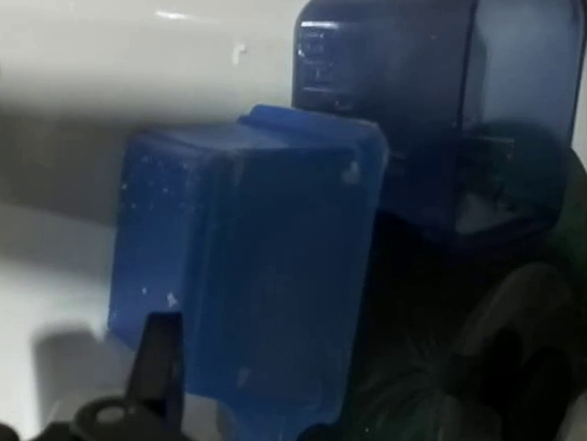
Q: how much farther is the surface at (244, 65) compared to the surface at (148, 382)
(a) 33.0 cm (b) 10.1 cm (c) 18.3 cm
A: b
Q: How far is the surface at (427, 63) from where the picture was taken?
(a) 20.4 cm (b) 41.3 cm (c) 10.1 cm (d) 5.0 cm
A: a
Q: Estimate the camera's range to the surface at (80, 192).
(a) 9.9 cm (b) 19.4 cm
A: b
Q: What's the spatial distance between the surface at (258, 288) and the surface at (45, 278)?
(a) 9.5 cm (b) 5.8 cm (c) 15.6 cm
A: b
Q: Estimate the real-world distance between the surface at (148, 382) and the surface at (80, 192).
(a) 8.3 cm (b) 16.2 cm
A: a
